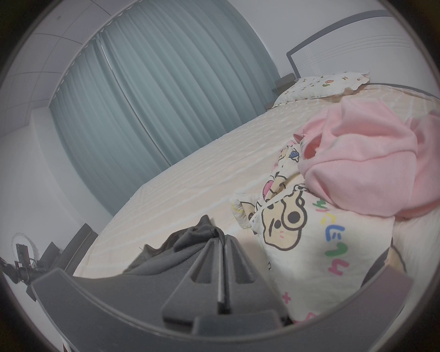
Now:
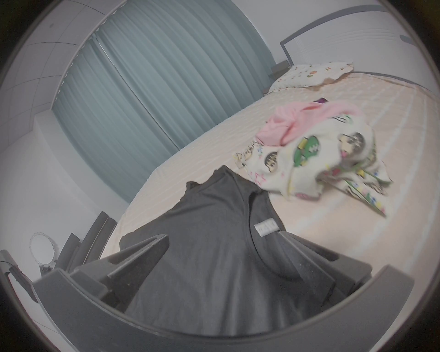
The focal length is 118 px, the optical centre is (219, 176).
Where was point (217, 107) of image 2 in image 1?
[215, 120]
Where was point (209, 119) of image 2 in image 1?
[206, 134]
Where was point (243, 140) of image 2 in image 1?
[248, 164]
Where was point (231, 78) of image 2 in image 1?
[232, 91]
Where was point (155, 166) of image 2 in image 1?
[144, 181]
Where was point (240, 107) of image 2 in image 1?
[240, 122]
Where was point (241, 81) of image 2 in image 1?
[243, 94]
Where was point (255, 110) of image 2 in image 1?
[260, 124]
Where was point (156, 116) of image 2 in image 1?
[148, 127]
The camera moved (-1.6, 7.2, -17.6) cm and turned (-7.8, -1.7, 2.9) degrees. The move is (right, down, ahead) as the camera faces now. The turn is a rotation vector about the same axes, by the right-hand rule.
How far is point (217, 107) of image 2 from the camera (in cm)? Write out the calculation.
Match in image 1: (215, 120)
Lens distortion: too large to triangulate
Depth ~ 133.2 cm
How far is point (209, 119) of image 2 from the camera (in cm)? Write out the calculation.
Match in image 1: (206, 134)
Lens distortion: small
Without the rotation = (206, 134) rotated by (7.8, 1.7, -2.9) degrees = (206, 116)
Shift in x = 206 - 209 = -3 px, too small to triangulate
Depth ~ 140.5 cm
